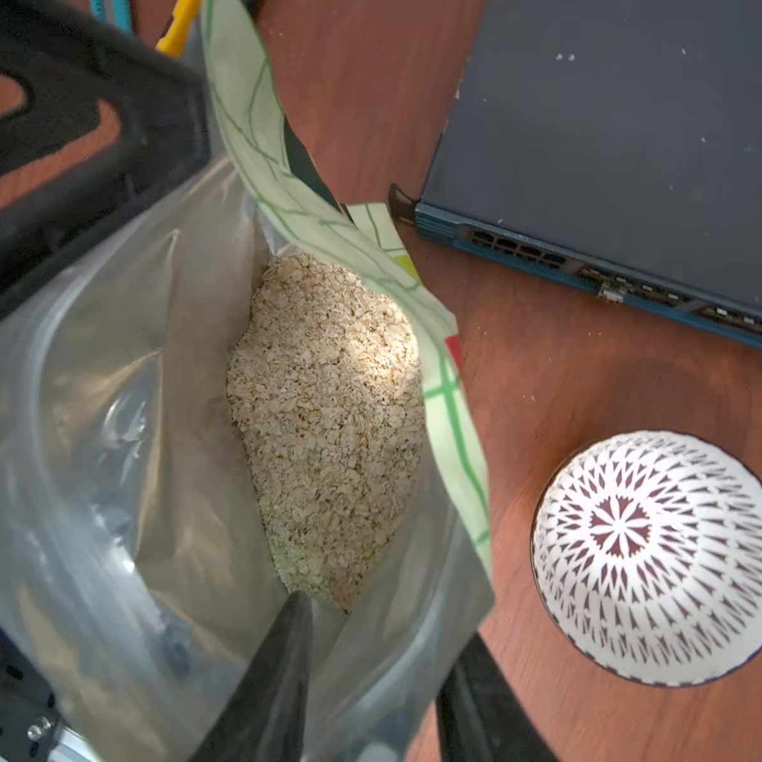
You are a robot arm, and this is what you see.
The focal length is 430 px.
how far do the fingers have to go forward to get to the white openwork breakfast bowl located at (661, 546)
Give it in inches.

4.5 inches

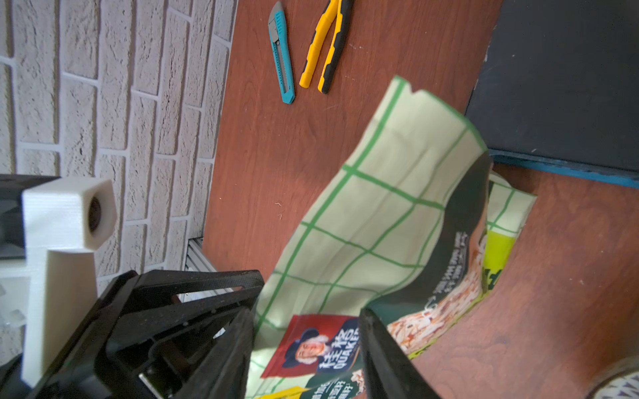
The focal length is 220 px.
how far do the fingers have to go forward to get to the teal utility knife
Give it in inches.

15.6 inches

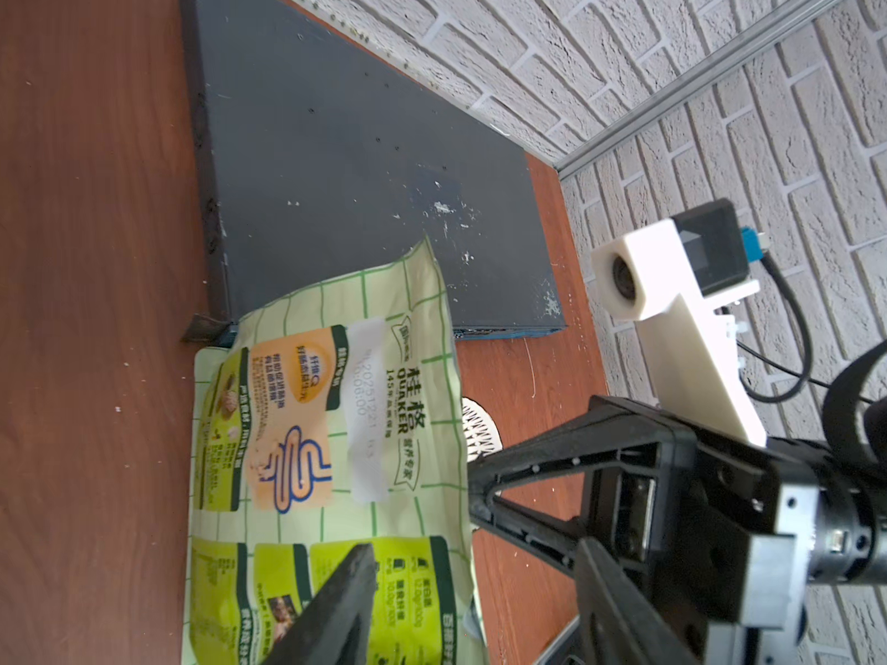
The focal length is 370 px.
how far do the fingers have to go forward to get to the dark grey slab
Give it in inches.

12.1 inches

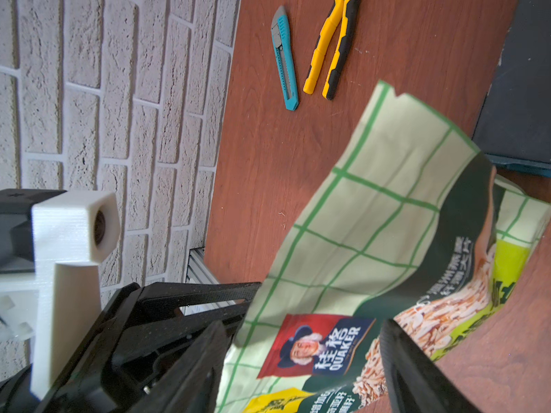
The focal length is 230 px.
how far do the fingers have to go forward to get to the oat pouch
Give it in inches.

0.6 inches

